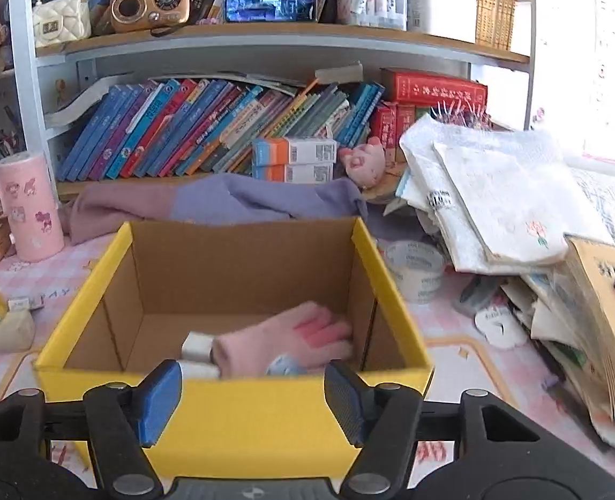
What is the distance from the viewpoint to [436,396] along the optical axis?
1.140 feet

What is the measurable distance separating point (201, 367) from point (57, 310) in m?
0.241

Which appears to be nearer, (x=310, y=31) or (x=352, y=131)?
(x=310, y=31)

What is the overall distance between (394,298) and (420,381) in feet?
0.249

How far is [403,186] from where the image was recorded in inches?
21.64

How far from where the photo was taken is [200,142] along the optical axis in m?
0.728

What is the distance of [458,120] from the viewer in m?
0.714

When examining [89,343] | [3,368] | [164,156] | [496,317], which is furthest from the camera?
[164,156]

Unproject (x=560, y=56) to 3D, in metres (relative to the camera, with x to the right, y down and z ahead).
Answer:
(0.549, -0.409, 0.650)

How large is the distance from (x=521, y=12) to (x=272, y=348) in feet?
2.576

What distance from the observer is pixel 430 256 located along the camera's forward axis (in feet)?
1.704

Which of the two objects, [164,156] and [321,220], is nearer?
[321,220]

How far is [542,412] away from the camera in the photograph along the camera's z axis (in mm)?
326

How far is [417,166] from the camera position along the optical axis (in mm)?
560

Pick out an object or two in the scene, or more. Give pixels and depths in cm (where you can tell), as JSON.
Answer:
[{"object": "pink glove", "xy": [291, 340], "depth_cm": 38.8}, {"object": "yellow box", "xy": [243, 415], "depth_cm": 21.8}, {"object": "white tape roll", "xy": [417, 265]}]

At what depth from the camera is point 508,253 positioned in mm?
454

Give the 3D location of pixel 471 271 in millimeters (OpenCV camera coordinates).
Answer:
(194, 23, 445)

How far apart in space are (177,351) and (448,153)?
19.15 inches
